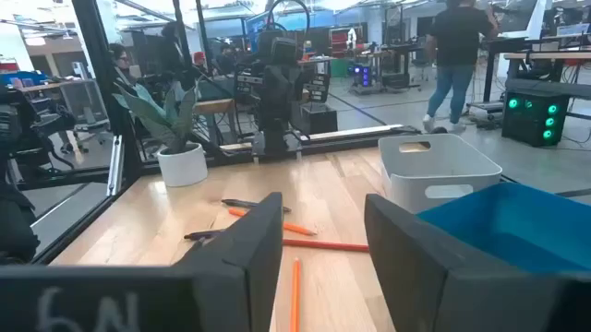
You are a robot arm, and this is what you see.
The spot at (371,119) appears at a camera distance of 3731 mm.
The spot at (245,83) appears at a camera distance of 569 mm.
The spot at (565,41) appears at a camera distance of 2862 mm.
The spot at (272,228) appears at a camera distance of 80 mm.
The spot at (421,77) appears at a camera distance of 5068 mm.
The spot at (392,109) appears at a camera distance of 4174 mm.
